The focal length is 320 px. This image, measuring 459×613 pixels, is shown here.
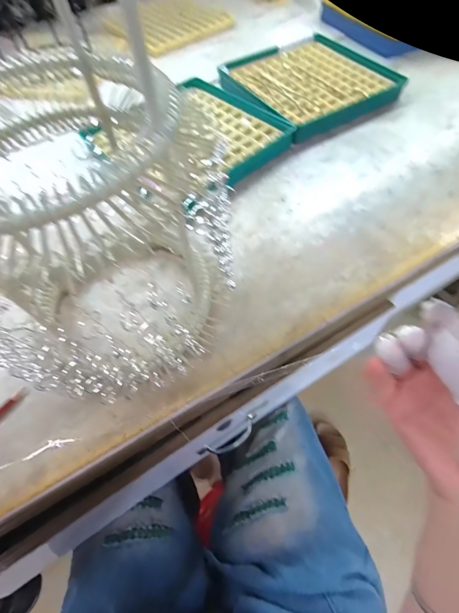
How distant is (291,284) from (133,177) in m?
0.261

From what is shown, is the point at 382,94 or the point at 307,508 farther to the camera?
the point at 382,94

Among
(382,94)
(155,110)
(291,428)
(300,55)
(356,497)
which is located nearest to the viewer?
(155,110)

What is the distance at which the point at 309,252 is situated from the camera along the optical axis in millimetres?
432

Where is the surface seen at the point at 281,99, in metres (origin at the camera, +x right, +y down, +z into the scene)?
(0.099, -0.392, 0.606)

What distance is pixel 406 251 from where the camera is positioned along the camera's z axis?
0.421 meters

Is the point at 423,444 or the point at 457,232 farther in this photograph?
the point at 457,232

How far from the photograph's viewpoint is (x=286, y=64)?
0.670 m

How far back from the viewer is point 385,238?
0.438m

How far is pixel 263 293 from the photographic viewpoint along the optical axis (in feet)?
1.314

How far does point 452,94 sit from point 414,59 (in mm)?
144

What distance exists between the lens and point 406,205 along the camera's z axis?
0.467m

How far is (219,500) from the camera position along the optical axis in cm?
44.6

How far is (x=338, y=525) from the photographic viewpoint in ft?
1.367

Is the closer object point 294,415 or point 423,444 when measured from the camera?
point 423,444

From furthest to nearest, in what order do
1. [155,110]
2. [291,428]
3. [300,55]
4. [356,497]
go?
[356,497] → [300,55] → [291,428] → [155,110]

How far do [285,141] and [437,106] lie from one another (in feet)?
1.074

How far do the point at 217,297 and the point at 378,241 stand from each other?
9.26 inches

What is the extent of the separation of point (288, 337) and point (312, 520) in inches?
9.96

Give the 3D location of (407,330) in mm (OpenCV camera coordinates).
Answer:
(102, 14, 183)

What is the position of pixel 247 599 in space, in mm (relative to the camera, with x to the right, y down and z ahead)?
(21, 342, 374)

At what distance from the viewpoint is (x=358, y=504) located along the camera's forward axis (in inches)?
32.40

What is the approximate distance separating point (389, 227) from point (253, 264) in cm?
20.1
